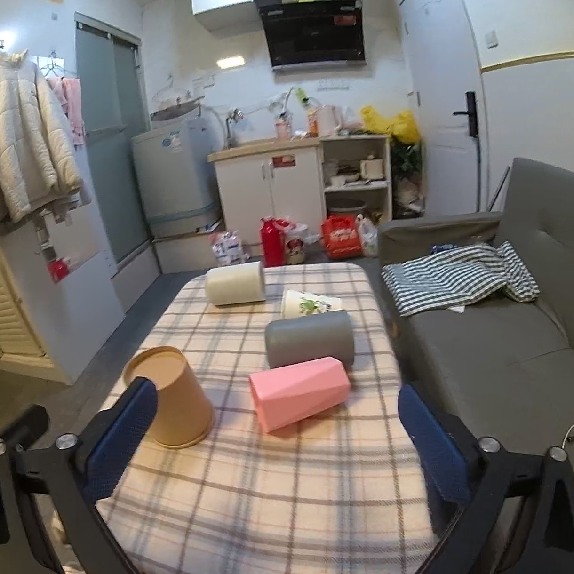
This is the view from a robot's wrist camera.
**If you rotated this photo by 180 degrees, would the tan cup located at (171, 395) be the higher of the two, compared with the printed white cup located at (310, 304)?
1) yes
2) no**
1

**To lose sight of the tan cup located at (171, 395) as quickly as possible by panning, which way should the camera go, left or right?
1) left
2) right**
2

**If the pink cup located at (300, 398) shifted slightly left in the frame, would the horizontal distance between the pink cup located at (300, 398) and the tan cup located at (171, 395) shrink?
1) no
2) yes**
2

**First claim: the pink cup located at (300, 398) is nearer the camera than the printed white cup located at (310, 304). Second claim: the printed white cup located at (310, 304) is nearer the camera than the pink cup located at (300, 398). Which is false, the second claim or the first claim?
1) the first claim
2) the second claim**
2

